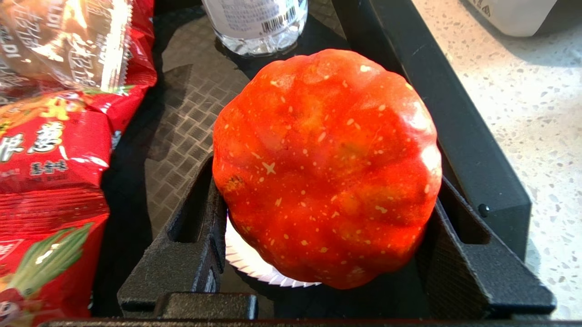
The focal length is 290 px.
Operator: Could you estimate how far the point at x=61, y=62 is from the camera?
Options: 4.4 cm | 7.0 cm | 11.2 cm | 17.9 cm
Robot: 17.9 cm
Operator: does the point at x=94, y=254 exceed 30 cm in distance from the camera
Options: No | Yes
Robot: No
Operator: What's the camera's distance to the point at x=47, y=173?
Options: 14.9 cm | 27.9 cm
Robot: 14.9 cm
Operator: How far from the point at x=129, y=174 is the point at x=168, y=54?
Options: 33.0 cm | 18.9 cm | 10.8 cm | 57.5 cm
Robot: 10.8 cm
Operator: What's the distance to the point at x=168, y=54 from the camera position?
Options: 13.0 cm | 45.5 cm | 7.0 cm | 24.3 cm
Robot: 24.3 cm
